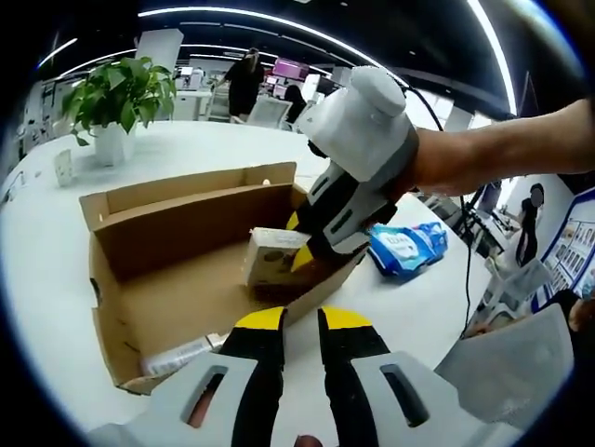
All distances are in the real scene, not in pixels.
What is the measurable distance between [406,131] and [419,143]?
0.081 feet

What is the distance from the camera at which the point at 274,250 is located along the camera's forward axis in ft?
0.624

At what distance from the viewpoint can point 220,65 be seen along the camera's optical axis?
13.753ft

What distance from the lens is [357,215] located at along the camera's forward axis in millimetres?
156

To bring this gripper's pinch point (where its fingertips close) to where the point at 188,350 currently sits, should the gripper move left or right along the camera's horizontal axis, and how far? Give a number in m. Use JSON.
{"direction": "left", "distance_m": 0.102}

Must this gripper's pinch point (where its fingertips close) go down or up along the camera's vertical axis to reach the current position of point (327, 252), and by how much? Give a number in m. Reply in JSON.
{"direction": "up", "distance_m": 0.023}

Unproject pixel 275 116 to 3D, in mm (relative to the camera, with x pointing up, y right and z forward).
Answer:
(1189, -327, 1988)

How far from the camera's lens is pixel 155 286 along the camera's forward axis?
180mm

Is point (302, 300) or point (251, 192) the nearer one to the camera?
point (302, 300)

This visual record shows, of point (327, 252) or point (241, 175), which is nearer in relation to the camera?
point (327, 252)

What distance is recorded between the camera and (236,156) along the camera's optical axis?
1.810ft

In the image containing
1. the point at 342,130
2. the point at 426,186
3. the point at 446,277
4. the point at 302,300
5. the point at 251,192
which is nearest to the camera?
the point at 342,130

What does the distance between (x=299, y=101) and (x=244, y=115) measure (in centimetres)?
77.6

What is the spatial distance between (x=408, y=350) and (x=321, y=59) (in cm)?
703.6

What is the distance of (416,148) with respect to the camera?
13.0 centimetres

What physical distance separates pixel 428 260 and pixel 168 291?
0.464 m

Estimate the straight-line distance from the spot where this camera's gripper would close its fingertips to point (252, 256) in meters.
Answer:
0.085

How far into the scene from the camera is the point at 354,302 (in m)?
0.263

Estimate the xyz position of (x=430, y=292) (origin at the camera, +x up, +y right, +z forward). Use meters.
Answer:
(-0.143, 0.256, 0.320)

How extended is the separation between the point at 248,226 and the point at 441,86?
18.624 ft

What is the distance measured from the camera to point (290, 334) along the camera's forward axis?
0.657 feet

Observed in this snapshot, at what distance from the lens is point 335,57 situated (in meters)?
4.214

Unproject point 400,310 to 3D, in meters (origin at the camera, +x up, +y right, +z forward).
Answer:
(-0.143, 0.155, 0.268)

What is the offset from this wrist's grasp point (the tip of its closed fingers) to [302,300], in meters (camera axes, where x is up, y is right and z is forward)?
(-0.019, 0.001, 0.042)

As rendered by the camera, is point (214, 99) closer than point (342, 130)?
No

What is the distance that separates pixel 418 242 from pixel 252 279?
36.7 cm

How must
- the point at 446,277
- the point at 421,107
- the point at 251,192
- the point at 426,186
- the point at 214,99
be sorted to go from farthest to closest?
the point at 421,107 > the point at 214,99 > the point at 446,277 > the point at 251,192 > the point at 426,186
